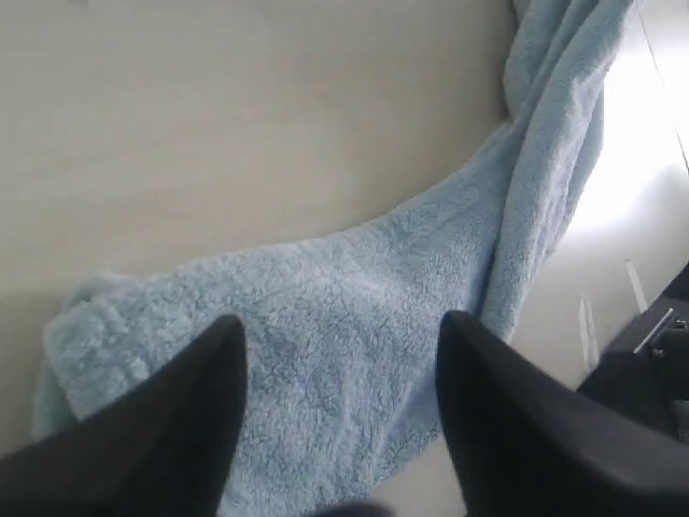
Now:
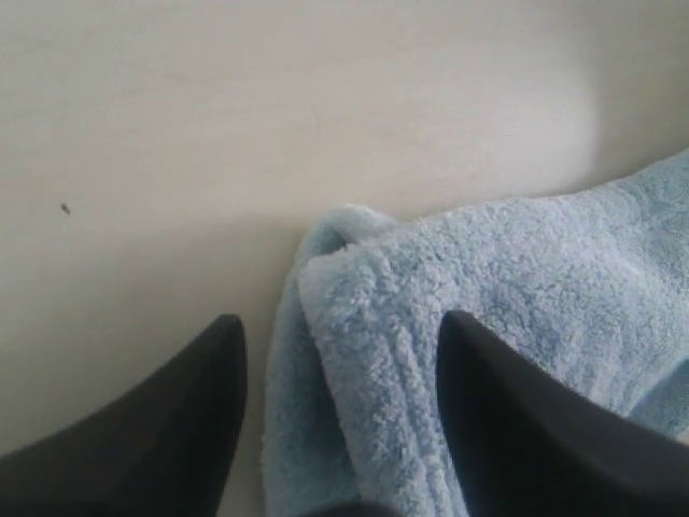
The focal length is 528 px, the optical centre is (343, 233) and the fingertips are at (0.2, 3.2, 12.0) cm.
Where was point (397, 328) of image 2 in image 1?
[130, 359]
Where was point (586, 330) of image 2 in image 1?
[322, 337]
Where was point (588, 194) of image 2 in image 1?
[336, 235]
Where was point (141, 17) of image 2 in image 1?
out of view
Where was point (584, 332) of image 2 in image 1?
[320, 339]
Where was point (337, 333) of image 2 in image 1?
[73, 371]
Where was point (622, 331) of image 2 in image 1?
[359, 333]
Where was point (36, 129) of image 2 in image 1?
out of view
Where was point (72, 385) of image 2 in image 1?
out of view
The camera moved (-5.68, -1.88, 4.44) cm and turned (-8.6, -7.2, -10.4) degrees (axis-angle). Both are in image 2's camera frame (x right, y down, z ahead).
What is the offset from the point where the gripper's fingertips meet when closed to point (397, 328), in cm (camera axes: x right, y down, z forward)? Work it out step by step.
Same point in image 1: (130, 359)
Lens distortion: small
Corrected for the turn = (130, 359) rotated by (8.6, 7.2, 10.4) degrees = (196, 242)
Parallax in x = 196 - 397 = -201 px
Pixels from centre = 196 - 343 = -147 px
Depth = (focal length * move right - pixels from centre * move ahead) / parallax = (528 * (-5.68) - (-147) * 4.44) / (-201) = (-2999.04 - (-652.68)) / (-201) = -2346.36 / (-201) = 11.7 cm
Right of the camera = (x - centre x) * depth / focal length = (397 - 343) * 11.7 / 528 = 1.2 cm
Down from the camera = (y - centre y) * depth / focal length = (328 - 233) * 11.7 / 528 = 2.1 cm
From the fingertips = (right, down, depth) - fingertips = (1.2, 2.1, 11.7) - (0.2, 3.2, 12.0) = (1.0, -1.1, -0.3) cm
Between the fingers? maybe
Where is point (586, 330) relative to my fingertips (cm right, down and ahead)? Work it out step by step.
Same point in image 1: (322, 337)
Lens distortion: small
Corrected for the turn = (322, 337) rotated by (8.6, 7.2, 10.4) degrees = (377, 257)
Parallax in x = 377 - 586 = -209 px
Pixels from centre = 377 - 343 = 34 px
Depth = (focal length * move right - pixels from centre * move ahead) / parallax = (528 * (-5.68) - 34 * 4.44) / (-209) = (-2999.04 - 150.96) / (-209) = -3150 / (-209) = 15.1 cm
Right of the camera = (x - centre x) * depth / focal length = (586 - 343) * 15.1 / 528 = 6.9 cm
Down from the camera = (y - centre y) * depth / focal length = (330 - 233) * 15.1 / 528 = 2.8 cm
From the fingertips = (right, down, depth) - fingertips = (6.9, 2.8, 15.1) - (0.2, 3.2, 12.0) = (6.7, -0.4, 3.1) cm
Between the fingers? no
